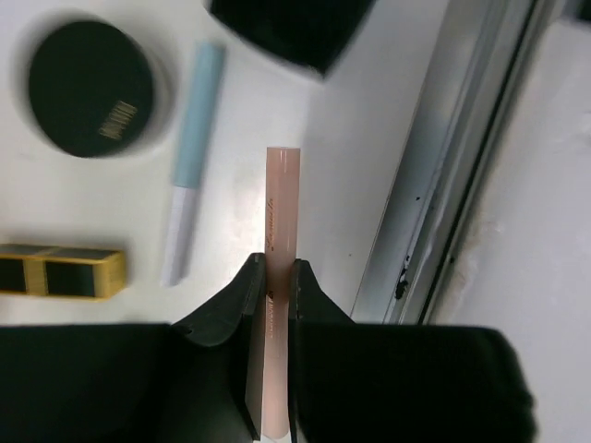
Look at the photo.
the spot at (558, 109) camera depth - 16.7 centimetres.
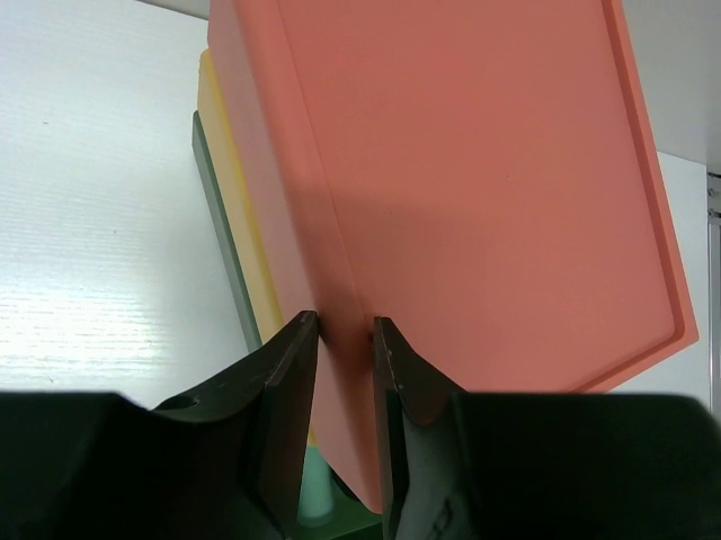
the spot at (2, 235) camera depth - 28.7 centimetres.
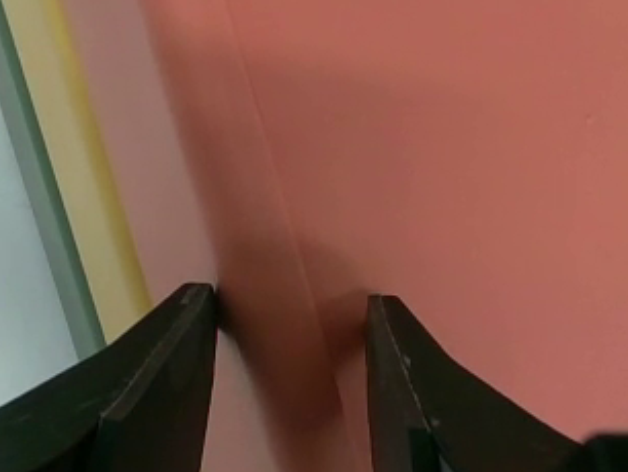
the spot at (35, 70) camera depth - 24.1 centimetres.
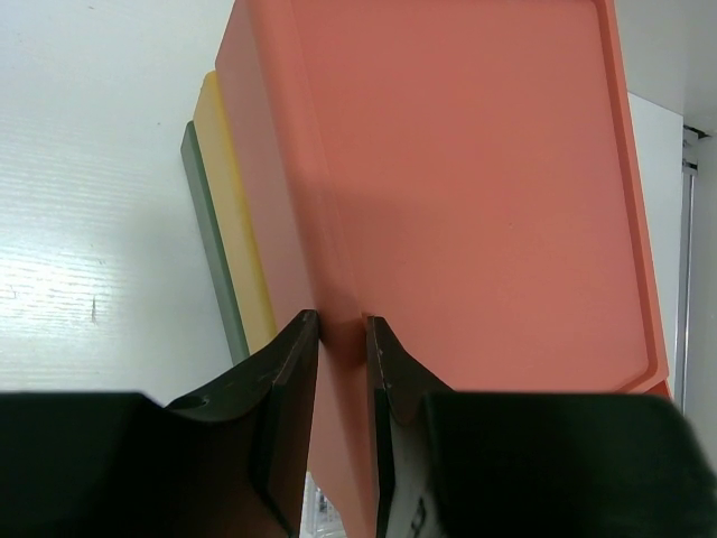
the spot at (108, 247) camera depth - 30.3 centimetres.
